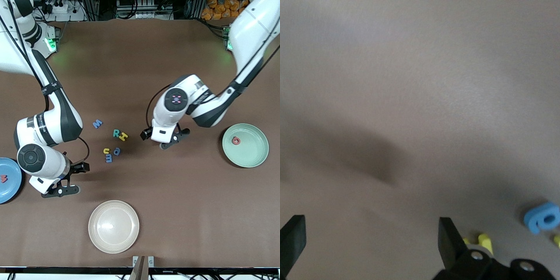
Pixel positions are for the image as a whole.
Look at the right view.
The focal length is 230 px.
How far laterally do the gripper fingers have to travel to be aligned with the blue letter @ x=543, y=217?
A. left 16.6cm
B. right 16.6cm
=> B. right 16.6cm
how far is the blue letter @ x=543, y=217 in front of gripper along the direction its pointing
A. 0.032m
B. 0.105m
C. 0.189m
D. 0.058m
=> D. 0.058m
